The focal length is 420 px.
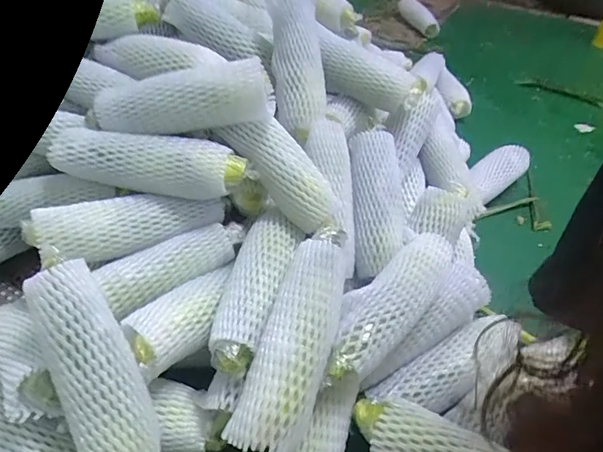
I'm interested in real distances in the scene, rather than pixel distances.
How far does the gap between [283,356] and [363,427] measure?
121 mm

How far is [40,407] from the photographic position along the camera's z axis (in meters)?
0.392

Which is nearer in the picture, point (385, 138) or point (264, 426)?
point (264, 426)

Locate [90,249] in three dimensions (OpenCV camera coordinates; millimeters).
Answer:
(-230, 26, 462)

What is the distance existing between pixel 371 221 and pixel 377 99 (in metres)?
0.197

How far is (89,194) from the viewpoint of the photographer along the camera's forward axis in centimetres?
53.1

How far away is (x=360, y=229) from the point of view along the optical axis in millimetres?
556

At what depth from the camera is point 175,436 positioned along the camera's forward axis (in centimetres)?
42.9

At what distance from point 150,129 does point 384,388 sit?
414mm

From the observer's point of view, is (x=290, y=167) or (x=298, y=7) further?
(x=298, y=7)

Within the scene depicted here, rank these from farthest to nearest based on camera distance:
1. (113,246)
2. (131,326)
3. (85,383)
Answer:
1. (113,246)
2. (131,326)
3. (85,383)

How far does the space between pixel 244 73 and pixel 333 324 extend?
0.953 feet

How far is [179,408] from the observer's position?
44.0 centimetres

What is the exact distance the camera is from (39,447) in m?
0.406

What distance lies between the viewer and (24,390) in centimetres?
39.0

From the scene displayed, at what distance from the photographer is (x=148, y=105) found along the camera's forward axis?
0.492 metres

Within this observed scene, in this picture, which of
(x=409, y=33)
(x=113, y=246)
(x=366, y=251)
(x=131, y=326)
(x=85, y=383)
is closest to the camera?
(x=85, y=383)

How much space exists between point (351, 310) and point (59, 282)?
282 millimetres

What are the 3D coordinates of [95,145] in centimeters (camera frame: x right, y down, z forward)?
(-24.1, -9.4, 49.4)

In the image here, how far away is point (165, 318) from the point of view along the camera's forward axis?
1.400ft

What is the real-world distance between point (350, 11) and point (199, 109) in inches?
16.28

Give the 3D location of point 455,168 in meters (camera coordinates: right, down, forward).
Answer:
(0.256, -0.095, 0.701)

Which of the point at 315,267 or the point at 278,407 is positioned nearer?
the point at 278,407
